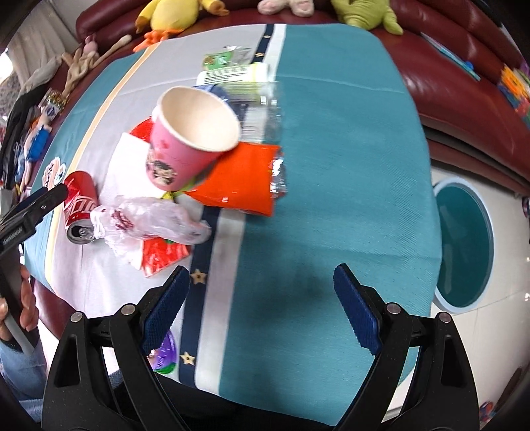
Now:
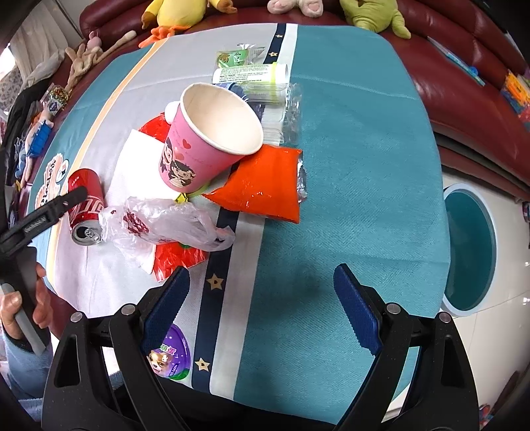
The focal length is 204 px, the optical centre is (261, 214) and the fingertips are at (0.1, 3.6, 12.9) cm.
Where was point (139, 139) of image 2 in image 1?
[129, 141]
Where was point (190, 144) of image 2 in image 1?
[168, 144]
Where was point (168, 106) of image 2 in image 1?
[155, 109]
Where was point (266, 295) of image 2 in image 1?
[248, 290]
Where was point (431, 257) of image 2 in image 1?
[420, 252]
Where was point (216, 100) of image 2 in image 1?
[195, 102]
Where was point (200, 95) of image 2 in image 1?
[181, 98]
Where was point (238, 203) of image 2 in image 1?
[215, 199]
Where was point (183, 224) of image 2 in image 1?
[164, 220]
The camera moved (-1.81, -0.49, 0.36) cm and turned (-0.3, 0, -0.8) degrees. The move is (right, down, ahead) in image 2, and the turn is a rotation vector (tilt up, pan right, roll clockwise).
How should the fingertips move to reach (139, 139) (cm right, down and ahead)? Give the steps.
Same point in image 1: (129, 141)
Lens distortion: too large to triangulate
Depth by eye ≈ 20.1 cm
Right of the camera ≈ -14.7 cm
Down from the camera ≈ -9.0 cm
Offset = (right, down, depth) − fingertips = (-14.7, -9.0, 20.1) − (0.1, 3.6, 12.9) = (-14.8, -12.6, 7.2) cm
Between the fingers? no
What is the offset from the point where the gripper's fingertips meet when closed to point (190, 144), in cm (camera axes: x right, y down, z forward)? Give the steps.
Same point in image 1: (168, 144)
Lens distortion: too large to triangulate
Depth by eye ≈ 13.2 cm
Right of the camera ≈ -5.0 cm
Down from the camera ≈ -4.9 cm
Offset = (right, down, depth) − fingertips = (-5.0, -4.9, 13.2) − (0.1, 3.6, 12.9) = (-5.1, -8.5, 0.3) cm
Between the fingers? no
